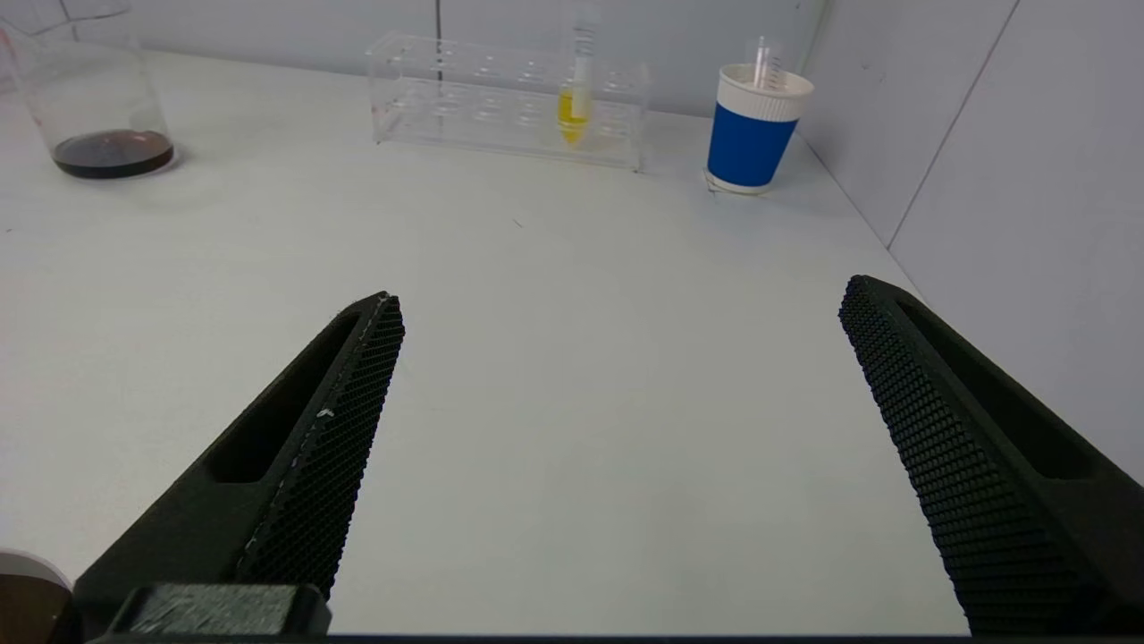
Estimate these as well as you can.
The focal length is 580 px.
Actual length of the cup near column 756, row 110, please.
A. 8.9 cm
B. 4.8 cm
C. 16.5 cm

A. 8.9 cm

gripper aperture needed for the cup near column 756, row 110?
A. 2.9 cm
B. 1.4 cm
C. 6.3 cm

C. 6.3 cm

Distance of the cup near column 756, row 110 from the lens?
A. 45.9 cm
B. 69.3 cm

A. 45.9 cm

